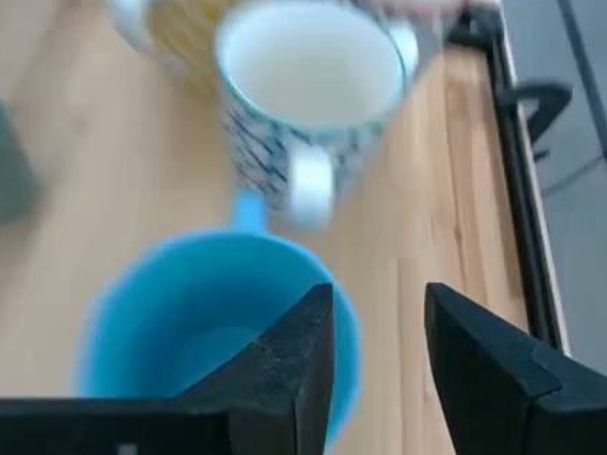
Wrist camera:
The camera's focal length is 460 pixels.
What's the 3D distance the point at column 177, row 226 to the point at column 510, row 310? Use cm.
33.0 centimetres.
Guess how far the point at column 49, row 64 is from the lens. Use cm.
50.1 centimetres.
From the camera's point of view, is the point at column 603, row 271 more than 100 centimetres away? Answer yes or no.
Yes.
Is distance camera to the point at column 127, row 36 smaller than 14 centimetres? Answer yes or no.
No.
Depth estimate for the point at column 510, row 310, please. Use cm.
44.6 centimetres.
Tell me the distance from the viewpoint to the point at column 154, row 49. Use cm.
27.9 centimetres.
